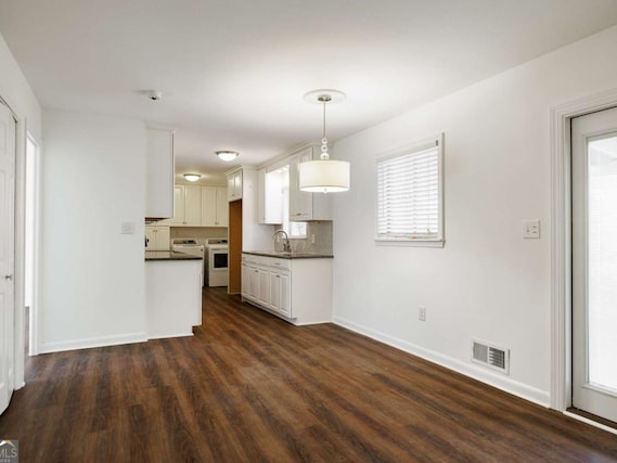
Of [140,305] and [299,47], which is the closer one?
[299,47]

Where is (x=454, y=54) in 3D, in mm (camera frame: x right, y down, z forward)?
(1003, -1213, 2916)

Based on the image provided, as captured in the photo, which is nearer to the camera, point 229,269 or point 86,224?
point 86,224

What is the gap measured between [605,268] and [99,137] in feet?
14.8

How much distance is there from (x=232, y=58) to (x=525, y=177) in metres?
2.25

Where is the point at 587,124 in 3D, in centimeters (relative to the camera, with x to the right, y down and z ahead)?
(178, -69, 274)

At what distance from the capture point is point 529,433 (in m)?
2.50

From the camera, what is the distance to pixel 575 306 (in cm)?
282

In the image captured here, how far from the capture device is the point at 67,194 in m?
4.15

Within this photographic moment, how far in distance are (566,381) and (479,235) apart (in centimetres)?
117

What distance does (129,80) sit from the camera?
11.0 ft

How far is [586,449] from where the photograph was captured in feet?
7.63

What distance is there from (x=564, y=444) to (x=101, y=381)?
3.20 meters

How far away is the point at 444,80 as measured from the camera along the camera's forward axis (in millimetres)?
3394

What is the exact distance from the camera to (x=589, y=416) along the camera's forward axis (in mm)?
2677

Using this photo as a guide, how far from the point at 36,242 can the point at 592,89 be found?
15.2ft

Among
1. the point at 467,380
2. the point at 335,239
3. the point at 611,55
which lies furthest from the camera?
the point at 335,239

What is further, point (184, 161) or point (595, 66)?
point (184, 161)

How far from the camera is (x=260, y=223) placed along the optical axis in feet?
24.4

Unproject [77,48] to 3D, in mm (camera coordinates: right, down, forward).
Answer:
(-1545, -1225, 2765)

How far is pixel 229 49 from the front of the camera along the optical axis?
9.19ft

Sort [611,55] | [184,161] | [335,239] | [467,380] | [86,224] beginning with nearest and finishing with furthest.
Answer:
[611,55]
[467,380]
[86,224]
[335,239]
[184,161]

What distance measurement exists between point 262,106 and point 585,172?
2.69 metres
